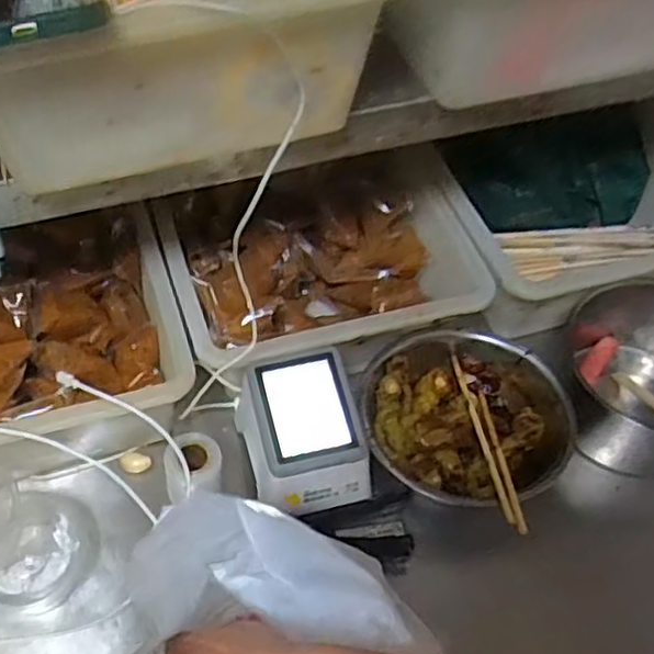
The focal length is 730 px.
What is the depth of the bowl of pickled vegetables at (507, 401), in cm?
67.5
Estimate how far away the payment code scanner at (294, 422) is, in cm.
63.6
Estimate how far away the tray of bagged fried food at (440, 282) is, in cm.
72.9
